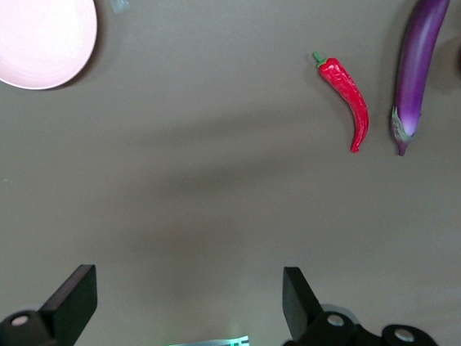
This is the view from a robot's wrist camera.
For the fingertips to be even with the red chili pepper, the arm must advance 31.6 centimetres.
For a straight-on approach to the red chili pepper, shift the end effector 19.0 centimetres to the right and 15.5 centimetres up.
